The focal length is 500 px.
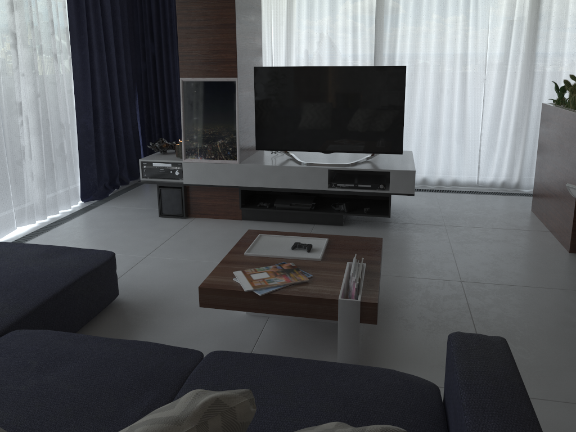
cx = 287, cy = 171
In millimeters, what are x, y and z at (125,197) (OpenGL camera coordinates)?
(-1645, -263, -5020)

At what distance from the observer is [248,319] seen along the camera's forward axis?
2636mm

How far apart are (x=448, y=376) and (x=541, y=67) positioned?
13.8ft

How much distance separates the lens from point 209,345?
2.39 m

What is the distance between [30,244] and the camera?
290 centimetres

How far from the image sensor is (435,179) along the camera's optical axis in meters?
5.29

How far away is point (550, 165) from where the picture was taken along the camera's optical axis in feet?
13.1

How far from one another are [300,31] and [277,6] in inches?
14.2

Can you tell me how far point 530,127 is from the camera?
502cm

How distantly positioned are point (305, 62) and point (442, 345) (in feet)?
12.0

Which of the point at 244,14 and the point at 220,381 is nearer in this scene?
the point at 220,381

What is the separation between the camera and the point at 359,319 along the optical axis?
2112mm

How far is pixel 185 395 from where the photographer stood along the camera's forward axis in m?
1.08

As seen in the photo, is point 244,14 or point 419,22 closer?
point 244,14

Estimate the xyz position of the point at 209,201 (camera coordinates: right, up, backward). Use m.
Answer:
(-0.68, -0.26, -4.29)

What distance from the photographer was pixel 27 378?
1.64 metres

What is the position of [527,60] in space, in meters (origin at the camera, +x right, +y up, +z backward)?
(2.34, 1.09, -4.86)

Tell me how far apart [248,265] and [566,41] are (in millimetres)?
4088

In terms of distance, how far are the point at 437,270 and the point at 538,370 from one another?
1077mm

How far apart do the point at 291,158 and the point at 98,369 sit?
9.26ft

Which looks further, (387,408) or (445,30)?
(445,30)

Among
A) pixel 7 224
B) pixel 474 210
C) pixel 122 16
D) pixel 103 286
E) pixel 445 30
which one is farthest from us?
pixel 122 16

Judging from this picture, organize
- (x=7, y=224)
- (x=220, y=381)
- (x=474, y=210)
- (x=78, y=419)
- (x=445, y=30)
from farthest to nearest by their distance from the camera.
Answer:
(x=445, y=30) > (x=474, y=210) > (x=7, y=224) > (x=220, y=381) > (x=78, y=419)
